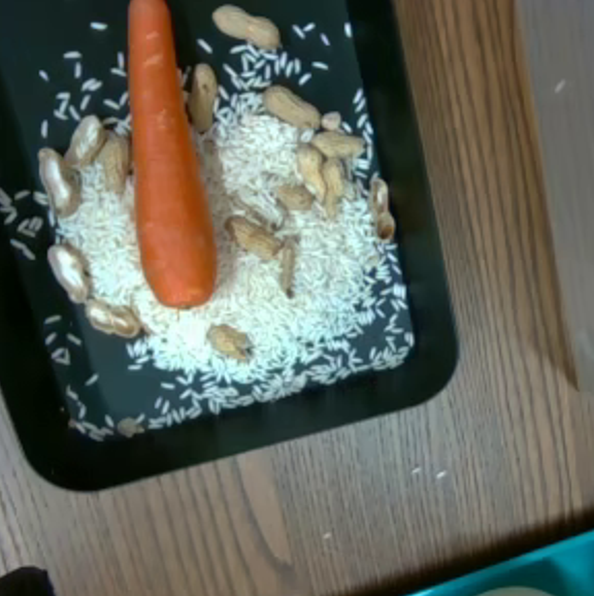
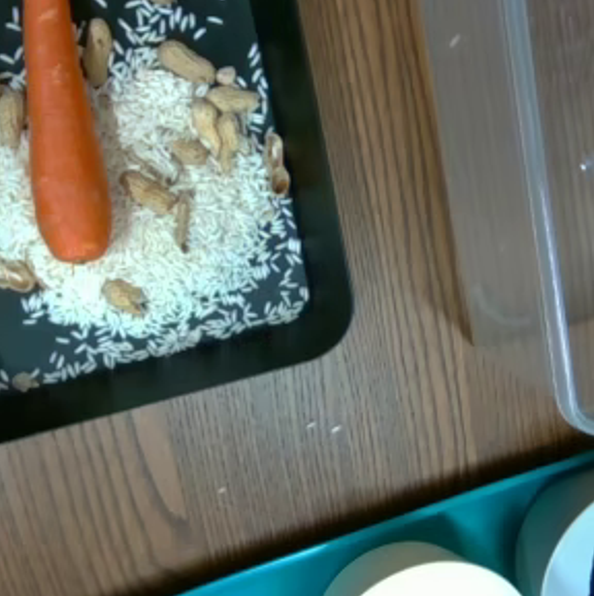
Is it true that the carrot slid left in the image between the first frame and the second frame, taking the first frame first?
yes

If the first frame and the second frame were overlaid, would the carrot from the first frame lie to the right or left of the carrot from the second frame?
right

